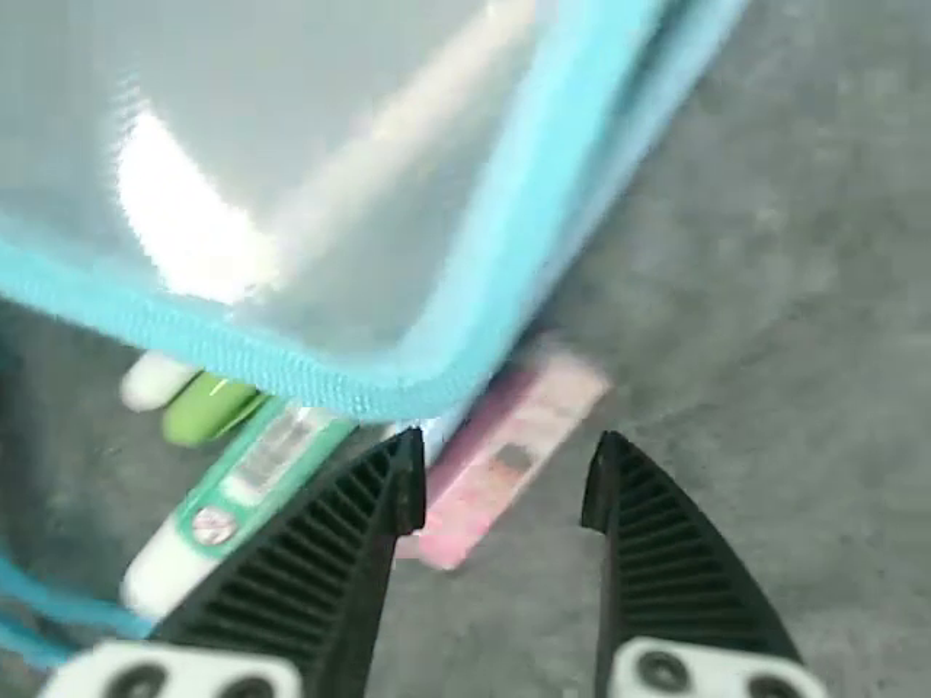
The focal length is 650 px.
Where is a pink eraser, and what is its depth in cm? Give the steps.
Location: (509, 463)
Opposite edges: (460, 429), (527, 486)
Size in the image = √((527 - 460)² + (486 - 429)²) = 88 px
Real size ≈ 2.1 cm
Distance from the camera = focal length · real size / size in the image = 650 · 2.1 / 88 = 15.5 cm
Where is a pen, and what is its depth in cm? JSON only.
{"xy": [213, 409], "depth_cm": 15.0}
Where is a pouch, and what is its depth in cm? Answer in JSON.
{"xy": [293, 175], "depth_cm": 14.4}
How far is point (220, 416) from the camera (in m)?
0.15
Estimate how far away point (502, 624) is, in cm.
18.3
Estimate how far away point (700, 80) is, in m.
0.14
